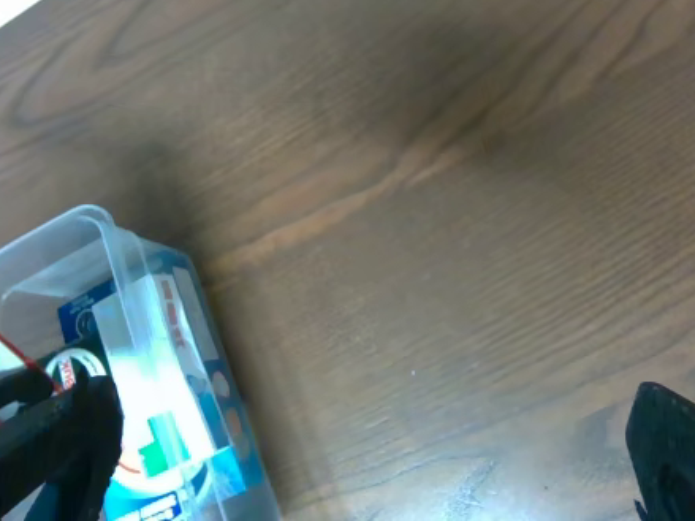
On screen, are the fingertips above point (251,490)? yes
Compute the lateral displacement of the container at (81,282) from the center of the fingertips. left by 206 millimetres
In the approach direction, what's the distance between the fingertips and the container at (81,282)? approx. 237 millimetres
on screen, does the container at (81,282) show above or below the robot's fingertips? above
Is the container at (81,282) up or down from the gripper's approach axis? down
